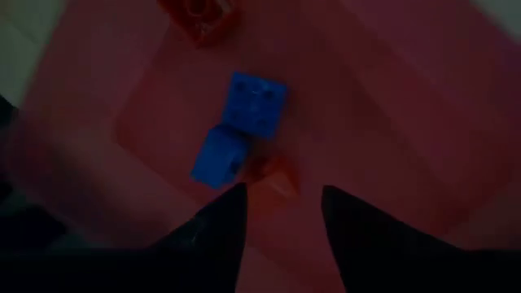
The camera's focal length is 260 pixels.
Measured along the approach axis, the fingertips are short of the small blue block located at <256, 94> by 5.6 centimeters.
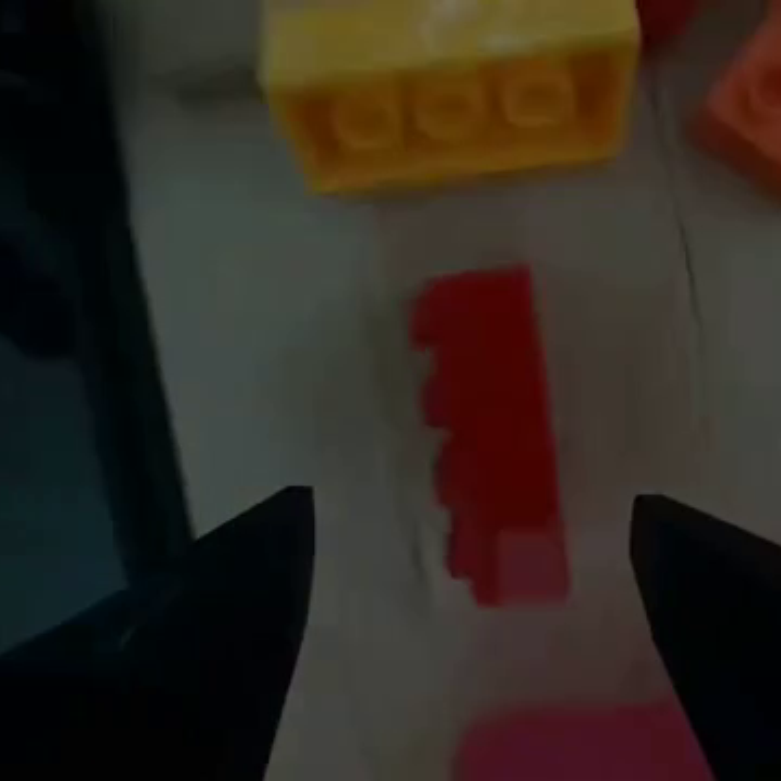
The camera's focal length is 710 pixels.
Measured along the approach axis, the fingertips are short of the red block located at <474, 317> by 2.9 centimeters.
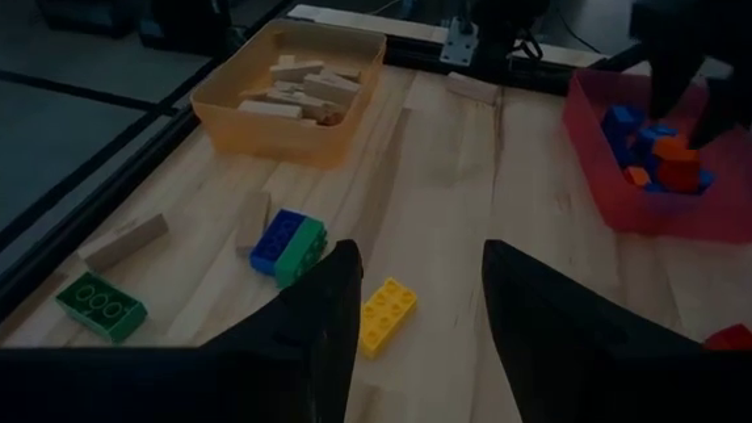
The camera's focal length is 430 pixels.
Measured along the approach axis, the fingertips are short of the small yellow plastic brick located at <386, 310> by 20.6 centimeters.
